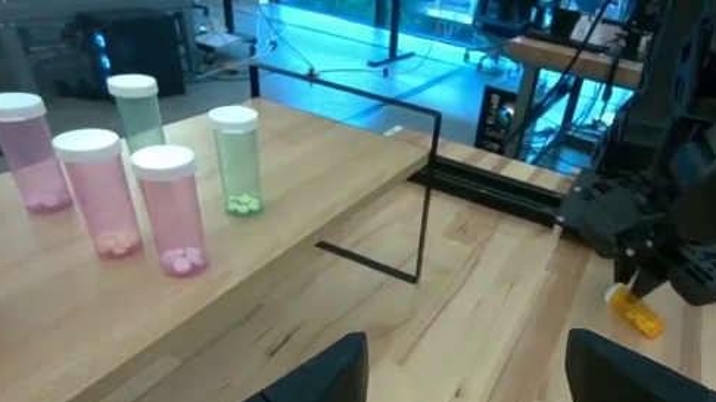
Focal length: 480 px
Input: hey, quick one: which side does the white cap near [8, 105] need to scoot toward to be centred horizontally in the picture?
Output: Right
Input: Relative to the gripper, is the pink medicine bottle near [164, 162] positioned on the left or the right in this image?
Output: Left
